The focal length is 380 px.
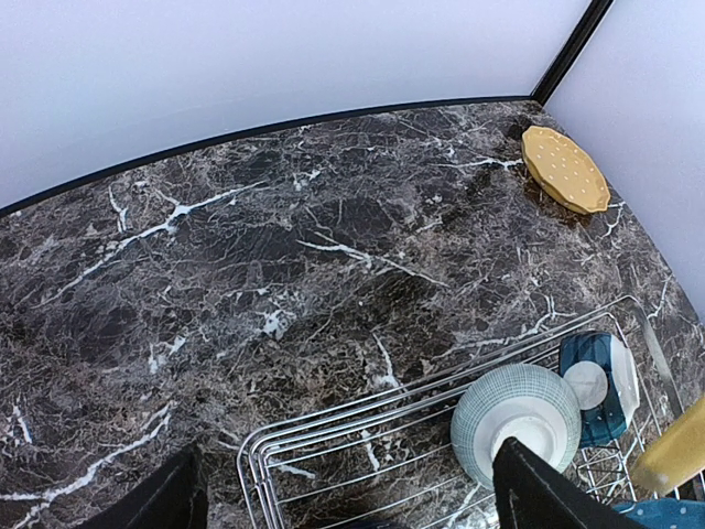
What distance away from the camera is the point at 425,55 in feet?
1.68

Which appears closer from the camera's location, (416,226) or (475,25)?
(416,226)

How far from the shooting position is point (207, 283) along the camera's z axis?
346 mm

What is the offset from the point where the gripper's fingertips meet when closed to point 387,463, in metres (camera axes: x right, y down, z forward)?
(0.036, 0.118, 0.206)

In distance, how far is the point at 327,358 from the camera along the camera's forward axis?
336 millimetres

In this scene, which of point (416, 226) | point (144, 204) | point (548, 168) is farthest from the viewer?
point (548, 168)

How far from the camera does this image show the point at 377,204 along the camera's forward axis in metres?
0.44

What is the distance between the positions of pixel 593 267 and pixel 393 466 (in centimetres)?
41.6

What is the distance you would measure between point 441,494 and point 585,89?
82.5 centimetres

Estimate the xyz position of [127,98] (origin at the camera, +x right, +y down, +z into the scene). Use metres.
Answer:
(-0.240, -0.185, 0.344)

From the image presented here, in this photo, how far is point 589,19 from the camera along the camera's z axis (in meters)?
0.55

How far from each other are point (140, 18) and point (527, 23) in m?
0.62

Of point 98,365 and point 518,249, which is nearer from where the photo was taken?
point 98,365

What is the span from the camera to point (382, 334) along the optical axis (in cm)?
35.9

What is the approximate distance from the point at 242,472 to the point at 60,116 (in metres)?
0.40

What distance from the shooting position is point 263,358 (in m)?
0.32

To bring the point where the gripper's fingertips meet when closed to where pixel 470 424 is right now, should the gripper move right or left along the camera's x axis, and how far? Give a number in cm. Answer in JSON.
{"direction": "right", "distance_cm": 8.9}

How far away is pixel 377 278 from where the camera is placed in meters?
0.39

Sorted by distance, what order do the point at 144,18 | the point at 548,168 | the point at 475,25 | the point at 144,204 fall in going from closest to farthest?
the point at 144,18
the point at 144,204
the point at 475,25
the point at 548,168

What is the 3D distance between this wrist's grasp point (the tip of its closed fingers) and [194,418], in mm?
241

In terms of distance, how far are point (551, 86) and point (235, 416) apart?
88.5cm

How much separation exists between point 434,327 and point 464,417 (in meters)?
0.13

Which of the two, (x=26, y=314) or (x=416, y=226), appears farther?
(x=416, y=226)

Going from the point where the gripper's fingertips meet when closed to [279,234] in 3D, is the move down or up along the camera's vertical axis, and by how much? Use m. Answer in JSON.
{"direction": "up", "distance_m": 0.087}

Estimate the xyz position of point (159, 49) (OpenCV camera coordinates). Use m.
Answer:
(-0.192, -0.226, 0.318)

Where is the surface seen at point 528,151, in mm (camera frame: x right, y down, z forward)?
(305, -188, 553)

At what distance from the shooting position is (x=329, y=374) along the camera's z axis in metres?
0.33
